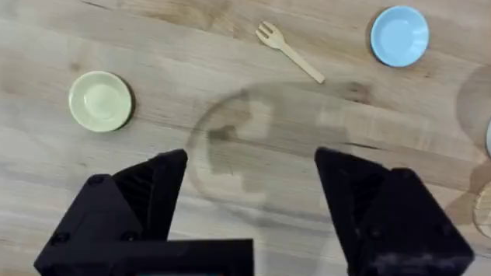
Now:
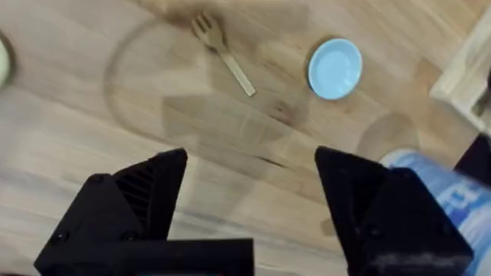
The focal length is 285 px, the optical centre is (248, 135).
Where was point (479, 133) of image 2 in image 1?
out of view
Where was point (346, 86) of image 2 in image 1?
[417, 52]
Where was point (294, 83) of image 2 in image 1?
[362, 61]
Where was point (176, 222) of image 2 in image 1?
[281, 226]
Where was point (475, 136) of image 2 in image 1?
out of view
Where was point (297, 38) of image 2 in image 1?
[352, 20]
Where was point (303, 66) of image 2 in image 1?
[365, 44]
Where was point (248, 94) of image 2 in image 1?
[319, 82]
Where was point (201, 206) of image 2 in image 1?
[302, 205]
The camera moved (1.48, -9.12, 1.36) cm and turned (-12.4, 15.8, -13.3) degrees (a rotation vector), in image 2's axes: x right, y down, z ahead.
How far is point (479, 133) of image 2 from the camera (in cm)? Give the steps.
Match in image 1: out of view, so can't triangulate
Depth ≈ 52.4 cm
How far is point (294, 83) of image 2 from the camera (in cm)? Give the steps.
Match in image 1: (362, 61)
Lens distortion: small
Without the rotation = (362, 61) rotated by (12.4, -15.8, 13.3) degrees = (304, 19)
Shift in y = 19 - 83 = -64 px
Pixels from centre = 19 - 135 = -116 px
Depth = (focal length * move down - pixels from centre * move ahead) / shift = (285 * (-9.12) - (-116) * 1.36) / (-64) = (-2599.2 - (-157.76)) / (-64) = -2441.44 / (-64) = 38.1 cm
